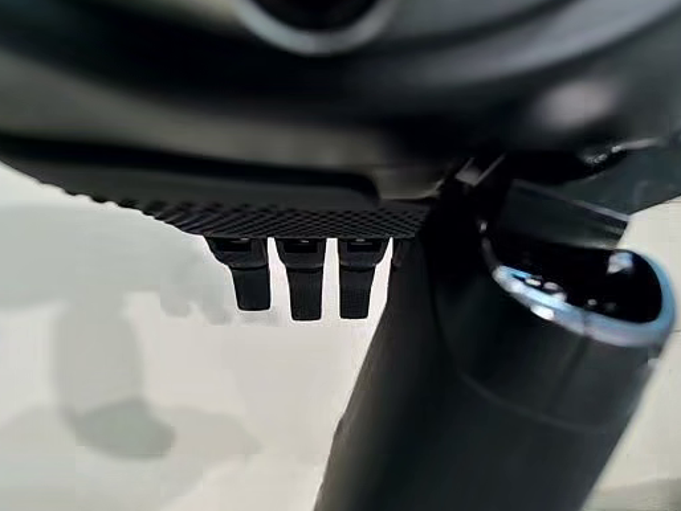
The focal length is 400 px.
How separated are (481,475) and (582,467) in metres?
0.017

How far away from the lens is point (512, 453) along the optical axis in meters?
0.065

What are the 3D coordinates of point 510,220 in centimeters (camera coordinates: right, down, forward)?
(2.7, -0.6, 6.4)

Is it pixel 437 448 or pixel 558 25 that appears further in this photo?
pixel 437 448

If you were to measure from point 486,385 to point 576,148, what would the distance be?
0.038 metres

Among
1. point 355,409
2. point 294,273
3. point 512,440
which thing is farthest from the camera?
point 294,273

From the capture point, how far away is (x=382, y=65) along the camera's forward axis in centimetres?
4.8

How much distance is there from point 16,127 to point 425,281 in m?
0.064

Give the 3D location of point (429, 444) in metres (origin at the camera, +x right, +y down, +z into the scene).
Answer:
(0.016, 0.035, 0.072)

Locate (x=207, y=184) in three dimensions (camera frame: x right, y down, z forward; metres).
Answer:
(-0.021, -0.011, 0.065)

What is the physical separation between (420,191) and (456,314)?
0.022m

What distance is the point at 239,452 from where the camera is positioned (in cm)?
24.0

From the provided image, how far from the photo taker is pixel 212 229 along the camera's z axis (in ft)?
0.302

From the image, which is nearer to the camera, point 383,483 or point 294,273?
point 383,483

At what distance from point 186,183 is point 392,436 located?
0.198 ft

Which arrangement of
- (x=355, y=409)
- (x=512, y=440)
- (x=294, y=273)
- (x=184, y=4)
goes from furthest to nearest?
(x=294, y=273) → (x=355, y=409) → (x=512, y=440) → (x=184, y=4)

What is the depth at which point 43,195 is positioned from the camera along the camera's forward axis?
21.4cm

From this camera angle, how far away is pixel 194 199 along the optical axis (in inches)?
2.78

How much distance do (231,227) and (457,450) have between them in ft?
0.210

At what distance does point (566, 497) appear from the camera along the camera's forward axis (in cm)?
6.7

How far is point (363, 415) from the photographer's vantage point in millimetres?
89

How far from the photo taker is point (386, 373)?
0.081 meters

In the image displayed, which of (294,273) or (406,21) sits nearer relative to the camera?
(406,21)
